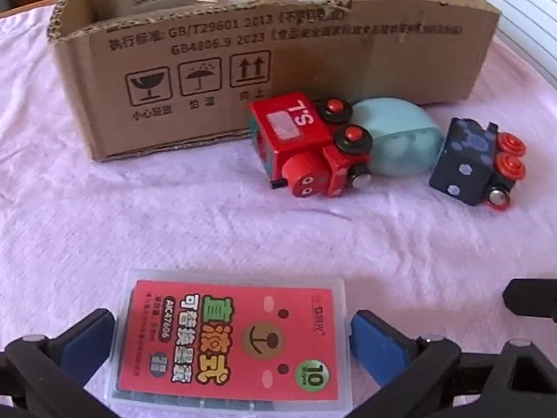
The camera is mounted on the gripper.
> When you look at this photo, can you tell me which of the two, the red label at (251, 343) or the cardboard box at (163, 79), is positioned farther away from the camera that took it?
The cardboard box
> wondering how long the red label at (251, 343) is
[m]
0.077 meters
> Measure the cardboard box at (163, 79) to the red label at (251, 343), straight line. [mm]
120 millimeters
